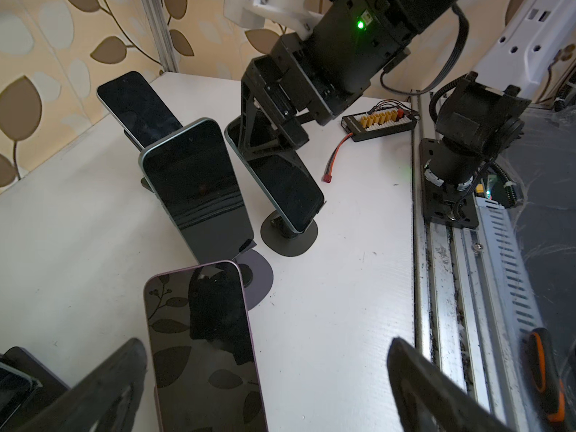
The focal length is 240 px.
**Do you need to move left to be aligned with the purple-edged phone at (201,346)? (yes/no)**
Yes.

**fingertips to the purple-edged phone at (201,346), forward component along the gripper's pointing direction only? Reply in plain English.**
The remaining forward travel before the fingers are even with the purple-edged phone at (201,346) is 0.050 metres.

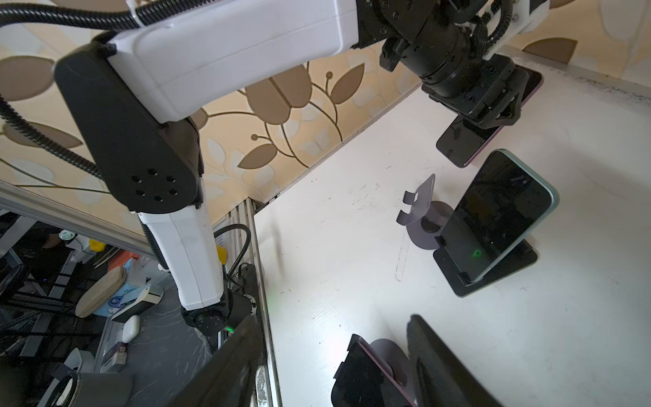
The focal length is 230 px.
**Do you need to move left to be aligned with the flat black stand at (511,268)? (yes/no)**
No.

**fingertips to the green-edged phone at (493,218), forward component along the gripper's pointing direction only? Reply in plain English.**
The remaining forward travel before the fingers are even with the green-edged phone at (493,218) is 0.144 metres.

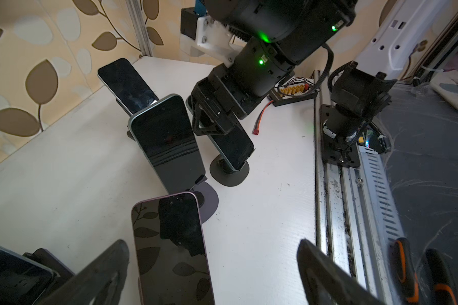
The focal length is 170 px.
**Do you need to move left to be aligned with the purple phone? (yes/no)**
Yes.

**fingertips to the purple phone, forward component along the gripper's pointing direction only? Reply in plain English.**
The remaining forward travel before the fingers are even with the purple phone is 0.051 metres.

